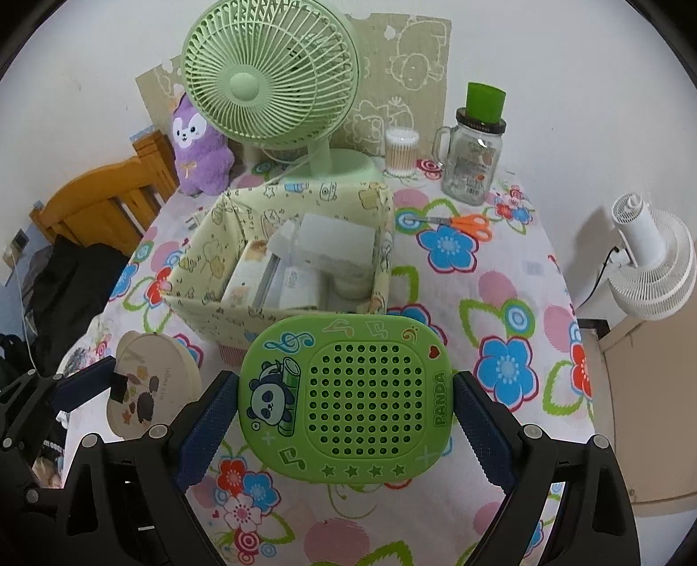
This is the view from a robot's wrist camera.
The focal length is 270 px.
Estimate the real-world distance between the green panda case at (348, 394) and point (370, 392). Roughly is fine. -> 1 centimetre.
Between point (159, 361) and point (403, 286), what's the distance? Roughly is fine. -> 25 centimetres.
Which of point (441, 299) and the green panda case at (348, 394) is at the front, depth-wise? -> The green panda case at (348, 394).
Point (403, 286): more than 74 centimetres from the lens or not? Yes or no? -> No.
